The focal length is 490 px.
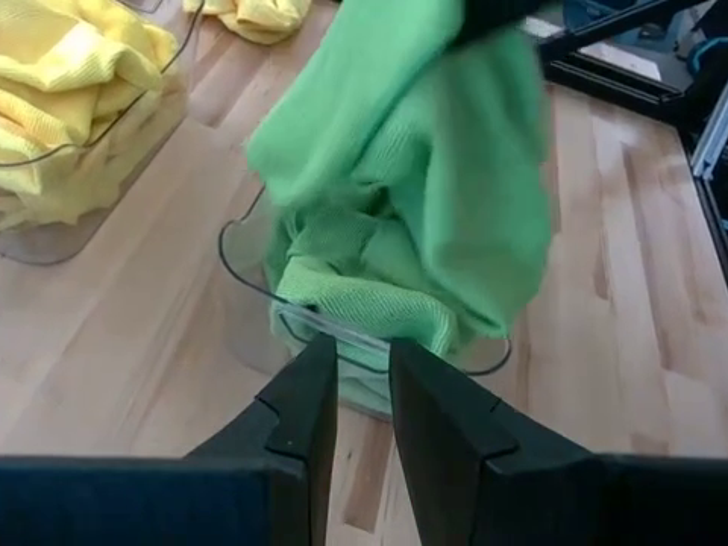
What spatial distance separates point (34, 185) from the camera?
0.261m

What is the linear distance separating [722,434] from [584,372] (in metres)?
0.120

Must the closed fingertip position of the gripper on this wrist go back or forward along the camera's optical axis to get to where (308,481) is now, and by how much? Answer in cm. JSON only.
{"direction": "back", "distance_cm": 5.6}

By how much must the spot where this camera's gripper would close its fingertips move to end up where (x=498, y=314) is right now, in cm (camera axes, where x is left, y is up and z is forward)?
(-7.4, -0.4, 17.5)

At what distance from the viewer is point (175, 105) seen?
42.5 cm

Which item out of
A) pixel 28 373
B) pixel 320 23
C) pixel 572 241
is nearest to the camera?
pixel 28 373

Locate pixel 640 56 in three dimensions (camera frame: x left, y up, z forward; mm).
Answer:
(-410, 322, 766)

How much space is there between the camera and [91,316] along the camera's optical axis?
31.6 centimetres

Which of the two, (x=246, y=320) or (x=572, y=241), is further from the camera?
(x=572, y=241)

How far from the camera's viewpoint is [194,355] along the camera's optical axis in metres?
0.321

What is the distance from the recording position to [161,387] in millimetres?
303

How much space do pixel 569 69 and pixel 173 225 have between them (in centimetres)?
58.2

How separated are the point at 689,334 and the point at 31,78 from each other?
1.841 ft

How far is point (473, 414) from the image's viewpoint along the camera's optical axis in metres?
0.071

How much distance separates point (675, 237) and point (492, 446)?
0.595m

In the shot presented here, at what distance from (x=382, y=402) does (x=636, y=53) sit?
0.726 metres

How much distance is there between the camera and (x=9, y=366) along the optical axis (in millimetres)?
282

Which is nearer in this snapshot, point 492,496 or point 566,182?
point 492,496

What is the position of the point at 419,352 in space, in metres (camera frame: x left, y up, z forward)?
(-0.010, -0.015, 0.095)

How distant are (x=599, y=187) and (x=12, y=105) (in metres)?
0.560

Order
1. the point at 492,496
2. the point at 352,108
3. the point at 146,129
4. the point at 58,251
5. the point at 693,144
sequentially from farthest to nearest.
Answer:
the point at 693,144
the point at 146,129
the point at 58,251
the point at 352,108
the point at 492,496

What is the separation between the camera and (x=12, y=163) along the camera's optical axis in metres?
0.246

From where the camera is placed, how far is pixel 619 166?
0.614 metres

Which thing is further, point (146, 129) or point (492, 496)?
point (146, 129)

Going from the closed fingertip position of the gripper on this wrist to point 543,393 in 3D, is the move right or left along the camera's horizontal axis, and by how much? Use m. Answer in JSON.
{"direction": "right", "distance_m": 0.136}

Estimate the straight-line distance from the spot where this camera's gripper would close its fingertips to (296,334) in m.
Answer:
0.177

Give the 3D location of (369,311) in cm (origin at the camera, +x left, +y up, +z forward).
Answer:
(-0.2, -2.1, 26.7)
